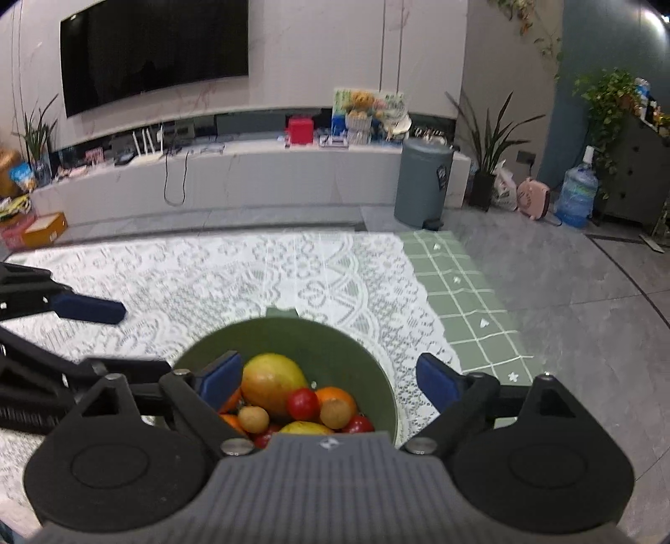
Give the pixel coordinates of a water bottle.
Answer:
[577,196]

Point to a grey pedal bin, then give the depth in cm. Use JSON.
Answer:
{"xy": [423, 180], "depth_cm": 133.5}

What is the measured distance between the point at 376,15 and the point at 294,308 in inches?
65.43

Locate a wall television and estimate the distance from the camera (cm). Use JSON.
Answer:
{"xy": [155, 52], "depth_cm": 111.2}

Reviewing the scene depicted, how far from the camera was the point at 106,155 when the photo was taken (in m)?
1.53

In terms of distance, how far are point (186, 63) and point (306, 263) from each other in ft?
4.80

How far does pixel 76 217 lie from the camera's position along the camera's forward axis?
57.67 inches

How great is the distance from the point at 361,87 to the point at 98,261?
1538mm

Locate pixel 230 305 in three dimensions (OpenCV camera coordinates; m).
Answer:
(-0.140, 0.033, 0.427)

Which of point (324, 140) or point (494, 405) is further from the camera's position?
point (324, 140)

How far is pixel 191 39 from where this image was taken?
1.11 m

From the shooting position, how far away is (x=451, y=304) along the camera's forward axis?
44.0cm

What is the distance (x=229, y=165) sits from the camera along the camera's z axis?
4.734 ft

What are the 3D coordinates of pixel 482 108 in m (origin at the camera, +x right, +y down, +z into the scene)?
(0.914, -1.045, 1.513)

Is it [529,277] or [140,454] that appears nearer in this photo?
[140,454]

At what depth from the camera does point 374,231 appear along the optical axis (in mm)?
1443

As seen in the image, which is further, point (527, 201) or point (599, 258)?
point (527, 201)

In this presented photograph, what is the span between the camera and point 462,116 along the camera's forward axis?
5.067 ft

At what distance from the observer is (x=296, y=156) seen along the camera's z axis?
1454 mm

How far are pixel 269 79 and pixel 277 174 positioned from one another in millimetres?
546
